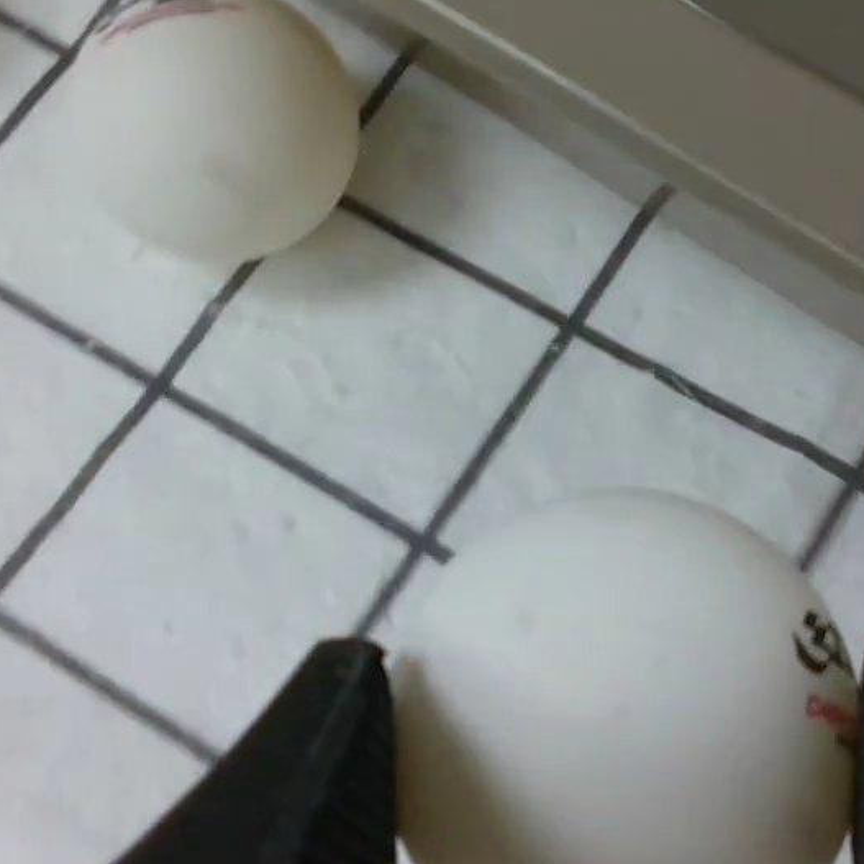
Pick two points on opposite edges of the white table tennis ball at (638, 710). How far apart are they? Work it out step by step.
Actual size ~ 3.4 cm
Endpoints: (395, 710), (854, 710)
Size in the image = 854 - 395 = 459 px
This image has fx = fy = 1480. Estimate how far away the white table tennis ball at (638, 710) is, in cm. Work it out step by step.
Depth = focal length * actual size / size in the image = 1480 * 3.4 / 459 = 11.0 cm
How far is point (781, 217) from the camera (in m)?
0.117
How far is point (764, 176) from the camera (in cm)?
11.8
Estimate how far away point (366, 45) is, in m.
0.230
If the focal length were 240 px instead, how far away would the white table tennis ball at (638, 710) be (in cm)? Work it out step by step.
Depth = focal length * actual size / size in the image = 240 * 3.4 / 459 = 1.8 cm
